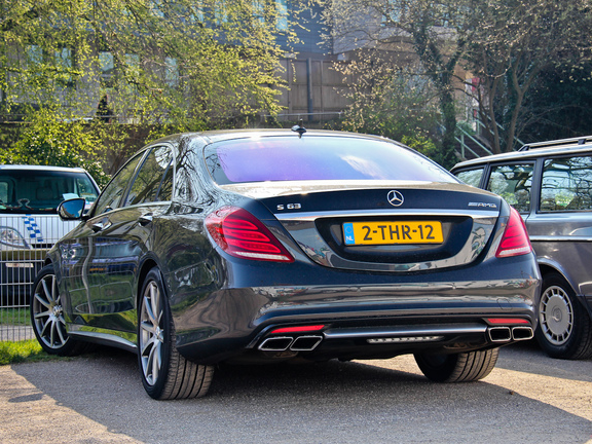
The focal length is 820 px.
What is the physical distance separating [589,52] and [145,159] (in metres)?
19.9

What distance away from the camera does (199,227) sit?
4.48 m

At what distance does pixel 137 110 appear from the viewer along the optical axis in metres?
17.8

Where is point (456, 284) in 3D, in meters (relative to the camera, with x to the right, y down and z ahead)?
(0.85, 0.33, 4.36)

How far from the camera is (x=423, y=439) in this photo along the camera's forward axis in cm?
391

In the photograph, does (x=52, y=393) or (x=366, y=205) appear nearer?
(x=366, y=205)

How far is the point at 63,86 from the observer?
16.5m

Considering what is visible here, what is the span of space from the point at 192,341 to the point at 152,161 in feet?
5.99

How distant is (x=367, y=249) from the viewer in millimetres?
4297

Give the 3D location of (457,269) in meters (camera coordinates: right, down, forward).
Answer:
(0.86, 0.25, 4.40)

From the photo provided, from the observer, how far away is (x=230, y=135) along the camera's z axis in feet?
17.6

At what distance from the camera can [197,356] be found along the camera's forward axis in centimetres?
447

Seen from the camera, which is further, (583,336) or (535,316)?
(583,336)

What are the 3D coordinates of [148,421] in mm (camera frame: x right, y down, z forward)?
(-783, 1061, 4371)

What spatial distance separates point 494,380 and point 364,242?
196cm

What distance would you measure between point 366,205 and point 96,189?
31.3ft

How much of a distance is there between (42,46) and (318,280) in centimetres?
1308

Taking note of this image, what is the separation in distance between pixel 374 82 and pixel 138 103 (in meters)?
11.4

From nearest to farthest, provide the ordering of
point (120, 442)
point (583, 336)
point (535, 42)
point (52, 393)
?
point (120, 442) → point (52, 393) → point (583, 336) → point (535, 42)

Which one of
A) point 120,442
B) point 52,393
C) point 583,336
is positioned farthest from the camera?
point 583,336

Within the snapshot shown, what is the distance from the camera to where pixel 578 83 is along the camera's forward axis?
1009 inches

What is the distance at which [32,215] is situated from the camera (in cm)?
1085

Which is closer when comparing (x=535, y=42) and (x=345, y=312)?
(x=345, y=312)
